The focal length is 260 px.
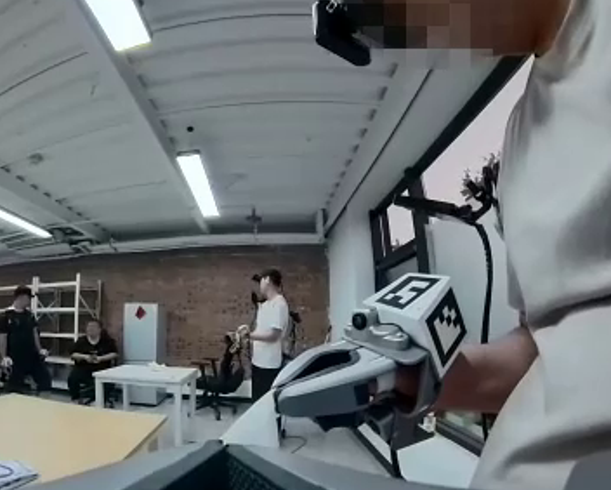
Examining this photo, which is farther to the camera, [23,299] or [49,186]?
[49,186]

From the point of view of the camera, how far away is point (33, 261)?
3.653 m

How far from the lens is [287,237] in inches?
165.60

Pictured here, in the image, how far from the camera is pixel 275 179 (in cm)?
331.8

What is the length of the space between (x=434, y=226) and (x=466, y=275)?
1.872 feet

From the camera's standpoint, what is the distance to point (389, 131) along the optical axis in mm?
2329

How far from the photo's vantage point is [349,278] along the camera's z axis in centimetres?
346.6

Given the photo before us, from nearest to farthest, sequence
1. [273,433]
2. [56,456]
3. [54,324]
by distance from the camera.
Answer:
[273,433], [56,456], [54,324]

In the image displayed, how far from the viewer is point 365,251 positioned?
3.460 m

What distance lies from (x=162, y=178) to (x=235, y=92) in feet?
4.894

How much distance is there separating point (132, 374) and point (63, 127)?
2.399m

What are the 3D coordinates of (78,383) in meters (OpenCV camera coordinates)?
(-3.000, 1.753, 2.301)

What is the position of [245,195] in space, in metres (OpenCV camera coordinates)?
(-0.781, -0.689, 3.581)

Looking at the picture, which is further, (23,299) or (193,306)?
(193,306)

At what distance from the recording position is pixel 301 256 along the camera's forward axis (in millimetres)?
4500

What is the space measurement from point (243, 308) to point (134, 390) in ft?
7.103

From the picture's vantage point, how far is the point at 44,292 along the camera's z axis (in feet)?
10.998

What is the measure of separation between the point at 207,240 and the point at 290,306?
1717mm

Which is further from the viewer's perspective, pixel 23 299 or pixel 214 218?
pixel 214 218

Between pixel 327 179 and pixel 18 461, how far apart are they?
141.55 inches

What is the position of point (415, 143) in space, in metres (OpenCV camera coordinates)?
(0.990, -0.913, 2.431)

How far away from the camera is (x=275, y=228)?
4.625 meters

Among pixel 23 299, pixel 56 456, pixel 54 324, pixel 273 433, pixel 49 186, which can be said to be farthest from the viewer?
pixel 54 324
